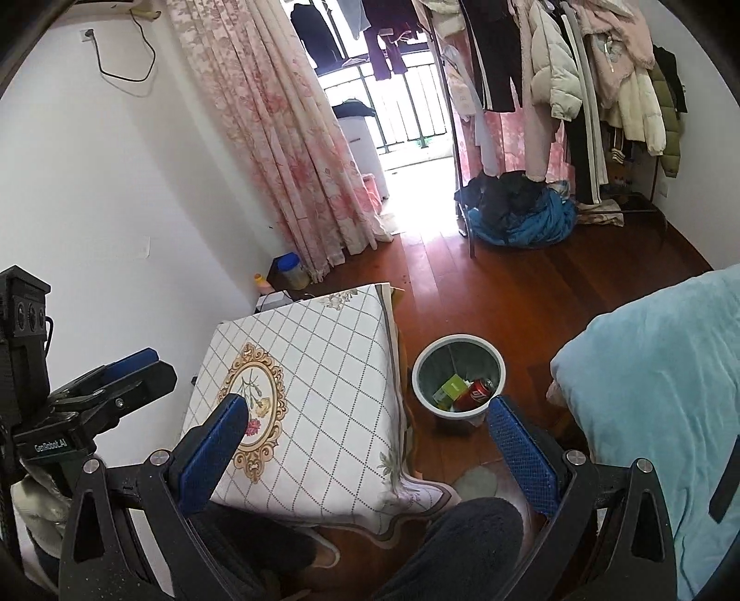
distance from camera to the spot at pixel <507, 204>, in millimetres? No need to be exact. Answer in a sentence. From the lens, the spot at pixel <507, 204> is about 1143 mm away.
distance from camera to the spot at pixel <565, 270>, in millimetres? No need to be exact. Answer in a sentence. From the lens, the spot at pixel <565, 270> is about 1118 mm away.
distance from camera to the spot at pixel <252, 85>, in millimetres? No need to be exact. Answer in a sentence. From the lens, the spot at pixel <252, 85> is about 846 mm away.
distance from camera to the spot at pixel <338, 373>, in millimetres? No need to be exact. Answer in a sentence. From the lens, the spot at pixel <338, 373> is about 606 mm away.
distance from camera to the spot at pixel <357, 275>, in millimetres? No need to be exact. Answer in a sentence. From the lens, the spot at pixel <357, 275> is about 1544 mm away.
